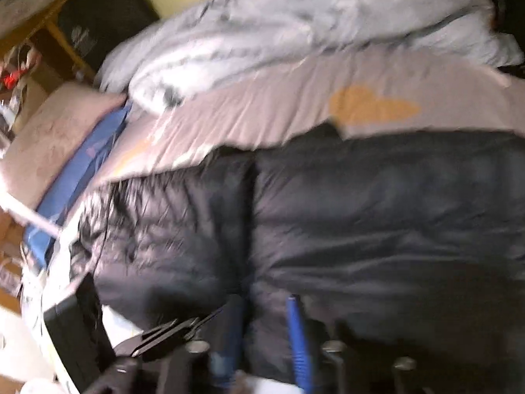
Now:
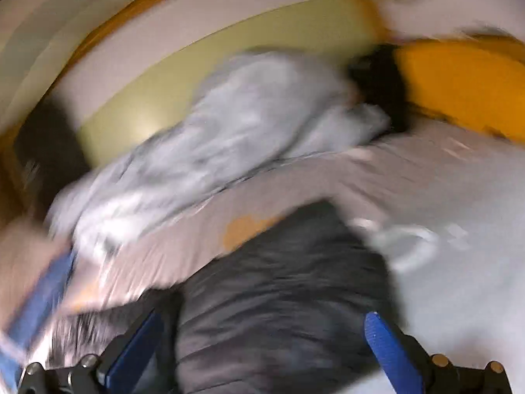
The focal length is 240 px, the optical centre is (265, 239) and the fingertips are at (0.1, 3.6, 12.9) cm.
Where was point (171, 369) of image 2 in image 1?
[239, 274]
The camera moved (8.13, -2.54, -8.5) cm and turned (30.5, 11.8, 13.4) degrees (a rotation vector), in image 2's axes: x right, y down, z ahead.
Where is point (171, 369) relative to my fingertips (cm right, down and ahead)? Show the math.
Match in image 1: (239, 274)
Lens distortion: too large to triangulate
Depth by eye ≈ 22.6 cm
Right of the camera ≈ -10.6 cm
Down from the camera ≈ 14.6 cm
From the fingertips = (right, down, depth) - fingertips = (-10.6, 14.6, 22.6) - (0.1, 3.6, 12.9) = (-10.7, 11.0, 9.7) cm
Between the fingers? no
